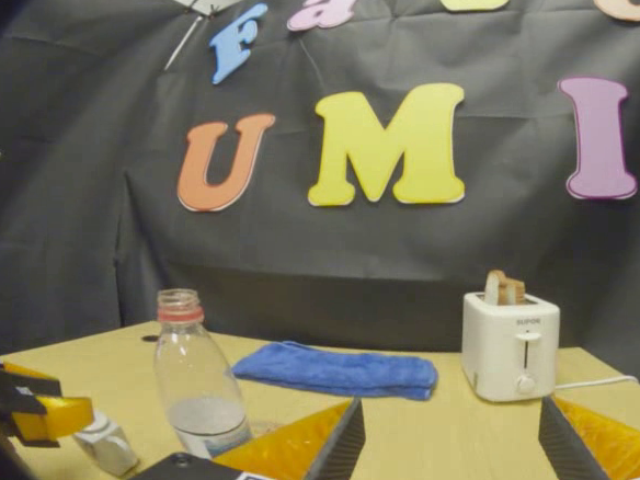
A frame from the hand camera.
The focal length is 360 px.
**Question:** Estimate how far from the lens the point at column 604, row 366 is.
A) 29.9 cm B) 20.6 cm C) 14.2 cm D) 43.3 cm
**Answer:** D) 43.3 cm

**Question:** depth from camera for the point at column 527, row 334
A) 8.6 cm B) 37.9 cm C) 4.1 cm D) 18.0 cm
**Answer:** B) 37.9 cm

**Question:** How far is the point at column 549, row 196 from where the picture was taken?
A) 56.0 cm B) 12.0 cm C) 26.0 cm
**Answer:** A) 56.0 cm

**Question:** depth of the point at column 366, row 218
A) 11.8 cm B) 40.6 cm C) 21.9 cm D) 75.2 cm
**Answer:** D) 75.2 cm

**Question:** Estimate the true distance between the point at column 527, row 334 and the point at column 549, row 196.
A) 34.6 cm B) 61.7 cm
**Answer:** A) 34.6 cm

**Question:** How far into the scene is the point at column 250, row 31, counting from the camera?
A) 112.5 cm B) 78.8 cm C) 160.7 cm
**Answer:** A) 112.5 cm

**Question:** In this image, is the point at column 528, row 58 over 130 cm away from the camera?
A) Yes B) No
**Answer:** B) No

**Question:** Any idea how far the point at column 604, row 366 is from the point at column 206, row 284?
A) 29.8 cm B) 53.9 cm C) 97.4 cm
**Answer:** C) 97.4 cm

